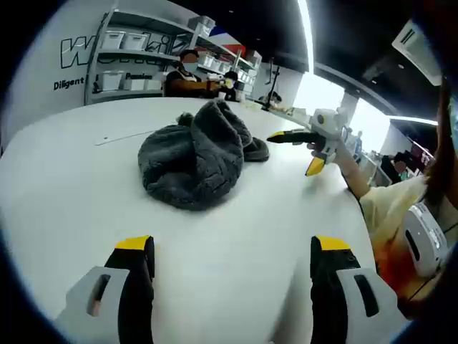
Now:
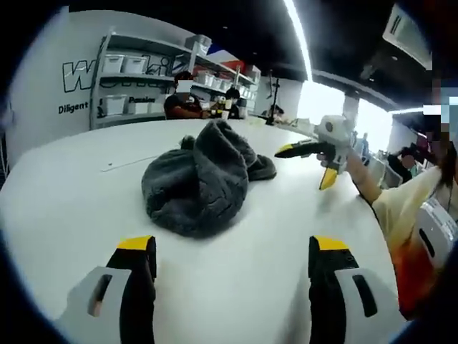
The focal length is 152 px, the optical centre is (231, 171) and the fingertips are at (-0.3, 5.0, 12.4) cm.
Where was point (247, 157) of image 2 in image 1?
[244, 137]
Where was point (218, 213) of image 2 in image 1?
[214, 189]
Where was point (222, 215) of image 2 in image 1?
[217, 190]
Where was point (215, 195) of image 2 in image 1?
[211, 170]
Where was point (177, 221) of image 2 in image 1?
[173, 195]
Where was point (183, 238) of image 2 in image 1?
[179, 210]
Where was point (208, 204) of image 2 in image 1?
[205, 179]
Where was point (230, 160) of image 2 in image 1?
[228, 138]
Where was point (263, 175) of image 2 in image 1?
[256, 158]
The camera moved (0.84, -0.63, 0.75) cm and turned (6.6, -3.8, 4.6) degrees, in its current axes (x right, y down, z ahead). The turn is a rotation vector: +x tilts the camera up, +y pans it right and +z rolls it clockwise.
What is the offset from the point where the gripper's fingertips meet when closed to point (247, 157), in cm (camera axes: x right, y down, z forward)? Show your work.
In image 1: (244, 137)
Lens distortion: small
Corrected for the turn = (244, 137) rotated by (-6.6, 3.8, -4.6) degrees = (252, 153)
Shift in x = 252 - 247 = 5 px, too small to triangulate
Depth by eye ≈ 27.0 cm
Right of the camera = (x - centre x) · depth / focal length = (247 - 231) · 27.0 / 152 = 2.8 cm
Down from the camera = (y - centre y) · depth / focal length = (157 - 171) · 27.0 / 152 = -2.5 cm
Offset = (right, down, depth) - fingertips = (2.8, -2.5, 27.0) - (-0.3, 5.0, 12.4) = (3.1, -7.5, 14.6) cm
Between the fingers? no
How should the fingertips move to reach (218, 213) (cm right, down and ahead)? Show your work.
In image 1: (214, 189)
Lens distortion: small
Corrected for the turn = (214, 189) rotated by (-6.6, 3.8, -4.6) degrees = (226, 208)
Shift in x = 226 - 218 = 8 px, too small to triangulate
Depth by eye ≈ 16.6 cm
Right of the camera = (x - centre x) · depth / focal length = (218 - 231) · 16.6 / 152 = -1.4 cm
Down from the camera = (y - centre y) · depth / focal length = (213 - 171) · 16.6 / 152 = 4.6 cm
Offset = (right, down, depth) - fingertips = (-1.4, 4.6, 16.6) - (-0.3, 5.0, 12.4) = (-1.1, -0.4, 4.2) cm
Between the fingers? no
